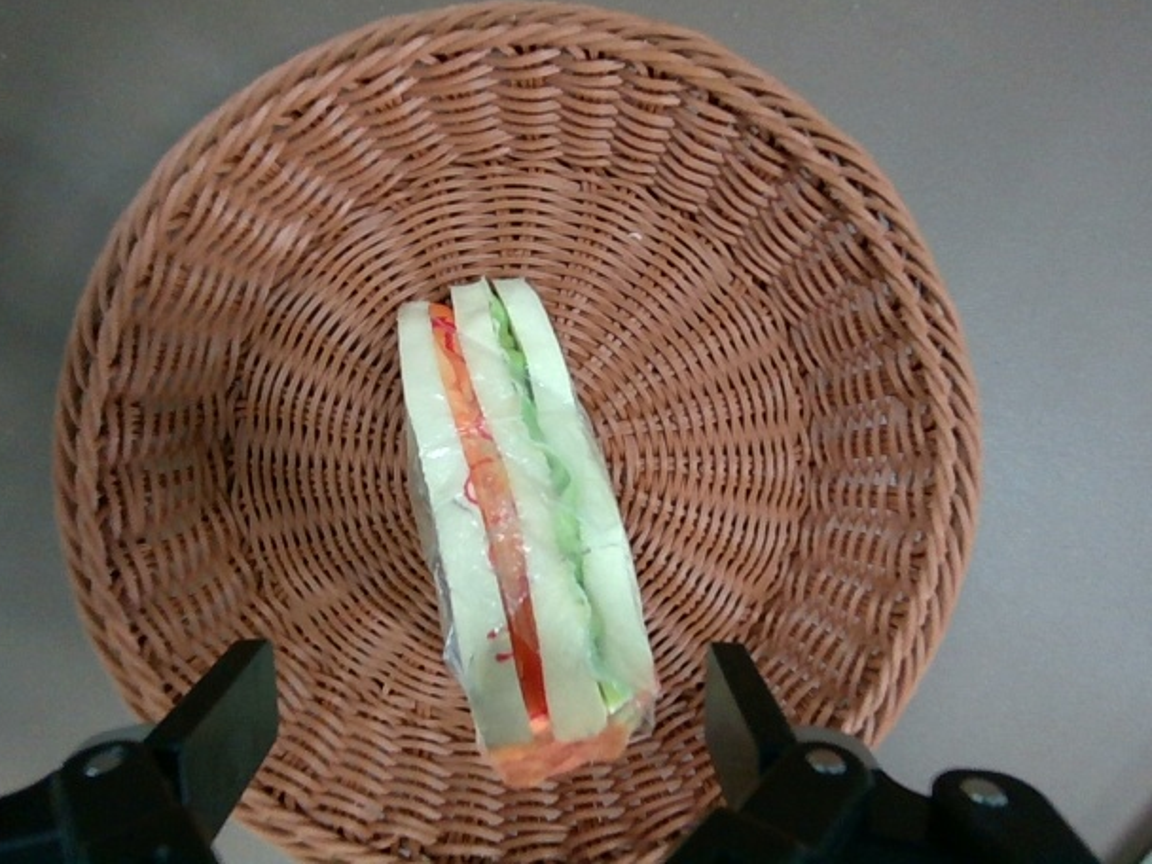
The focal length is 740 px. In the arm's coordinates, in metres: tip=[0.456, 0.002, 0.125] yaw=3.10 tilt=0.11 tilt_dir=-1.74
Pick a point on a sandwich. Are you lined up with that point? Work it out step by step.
Sandwich: at (523, 533)
Where the gripper would land: (498, 637)
Offset right in the image ~ 0.005 m
Offset up in the image ~ 0.021 m
Image right, in the arm's axes = (cos(yaw), sin(yaw)) = (cos(3.10), sin(3.10)) = (-0.999, 0.042)
Image up, in the arm's axes = (-sin(yaw), cos(yaw)) = (-0.042, -0.999)
Move = offset right * image right + offset up * image up = 0.005 * (-0.999, 0.042) + 0.021 * (-0.042, -0.999) = (-0.006, -0.021) m
Goal = tip + move = (0.456, 0.002) + (-0.006, -0.021) = (0.450, -0.019) m
Length of the move = sqrt((-0.006)**2 + (-0.021)**2) = 0.022 m
Lined up (within 0.02 m)? 0.022 >= 0.02, so no
